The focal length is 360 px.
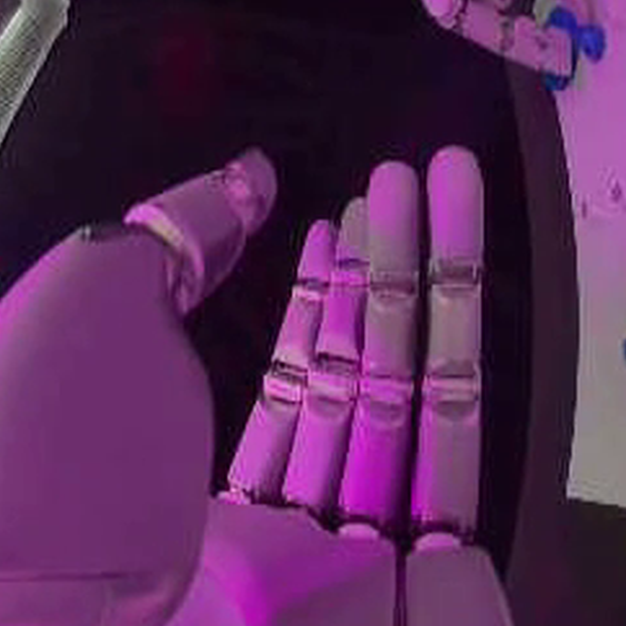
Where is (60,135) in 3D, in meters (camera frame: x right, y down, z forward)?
(-0.807, -0.482, 0.879)

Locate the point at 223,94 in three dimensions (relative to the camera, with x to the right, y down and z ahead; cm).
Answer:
(-20.9, -45.2, 80.7)

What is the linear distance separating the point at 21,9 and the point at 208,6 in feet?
3.012

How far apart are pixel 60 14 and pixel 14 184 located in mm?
841

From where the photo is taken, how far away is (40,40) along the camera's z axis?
1011 millimetres

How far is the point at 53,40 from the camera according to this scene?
3.536 feet

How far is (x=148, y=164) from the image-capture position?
784 mm

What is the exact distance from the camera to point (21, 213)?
0.805 meters

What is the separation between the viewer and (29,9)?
36.53 inches

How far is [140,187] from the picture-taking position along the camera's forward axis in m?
0.764

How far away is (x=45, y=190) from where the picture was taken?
0.818 meters

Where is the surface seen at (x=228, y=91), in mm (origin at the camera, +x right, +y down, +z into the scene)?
(-195, -456, 806)

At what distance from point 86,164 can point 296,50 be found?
25.49 inches

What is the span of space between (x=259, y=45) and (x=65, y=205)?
65.9cm

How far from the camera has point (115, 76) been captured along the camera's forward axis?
0.914 metres

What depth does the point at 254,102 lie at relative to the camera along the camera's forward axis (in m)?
0.780
